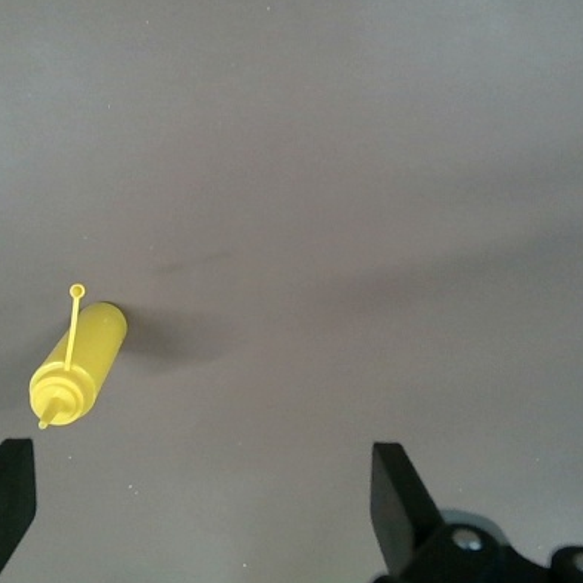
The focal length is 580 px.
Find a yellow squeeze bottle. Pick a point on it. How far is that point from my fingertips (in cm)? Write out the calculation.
Where the fingertips would meet: pixel (209, 454), depth ≈ 16.4 cm
Yellow squeeze bottle: pixel (67, 383), depth ≈ 39.4 cm
Forward = object depth - fingertip depth = 39.4 - 16.4 = 23.0 cm
Right of the fingertips ≈ -11.3 cm
Down from the fingertips ≈ 3.5 cm
Total distance = √(forward² + right² + down²) = √(23.0² + (-11.3)² + 3.5²) = 25.9 cm
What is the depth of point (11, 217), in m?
0.517
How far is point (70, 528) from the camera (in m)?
0.589
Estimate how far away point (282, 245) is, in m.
0.526
